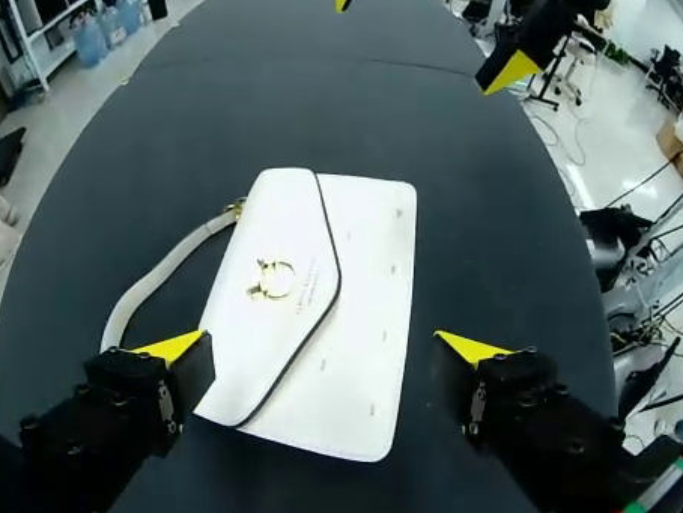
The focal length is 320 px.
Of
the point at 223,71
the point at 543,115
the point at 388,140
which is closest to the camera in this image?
the point at 388,140

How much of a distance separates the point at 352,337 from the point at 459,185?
226mm

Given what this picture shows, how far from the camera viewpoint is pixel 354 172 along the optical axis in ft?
1.088

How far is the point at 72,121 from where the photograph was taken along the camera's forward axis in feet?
5.204

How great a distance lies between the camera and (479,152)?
0.364 metres

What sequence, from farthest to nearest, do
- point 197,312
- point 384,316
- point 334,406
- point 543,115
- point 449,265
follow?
point 543,115 → point 449,265 → point 197,312 → point 384,316 → point 334,406

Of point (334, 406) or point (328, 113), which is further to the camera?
point (328, 113)

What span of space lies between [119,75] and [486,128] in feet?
9.429

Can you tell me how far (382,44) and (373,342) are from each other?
54.3 centimetres

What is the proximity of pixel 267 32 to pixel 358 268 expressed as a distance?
56.0cm

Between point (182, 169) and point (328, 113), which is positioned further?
point (328, 113)

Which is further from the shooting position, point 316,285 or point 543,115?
point 543,115

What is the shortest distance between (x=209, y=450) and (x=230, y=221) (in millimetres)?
205

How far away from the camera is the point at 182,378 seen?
0.084 metres

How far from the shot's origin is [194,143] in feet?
1.121

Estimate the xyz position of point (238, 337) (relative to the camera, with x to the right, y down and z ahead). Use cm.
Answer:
(-6.5, 5.3, 19.2)

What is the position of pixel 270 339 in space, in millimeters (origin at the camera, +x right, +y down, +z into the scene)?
(-44, 52, 192)

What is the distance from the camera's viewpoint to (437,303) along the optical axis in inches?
10.56

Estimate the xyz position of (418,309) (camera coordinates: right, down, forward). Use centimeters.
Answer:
(6.6, 4.5, 26.5)

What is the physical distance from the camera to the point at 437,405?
22.7cm

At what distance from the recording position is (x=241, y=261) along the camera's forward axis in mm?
220

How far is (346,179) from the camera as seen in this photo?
0.257 meters

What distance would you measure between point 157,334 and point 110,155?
267 mm
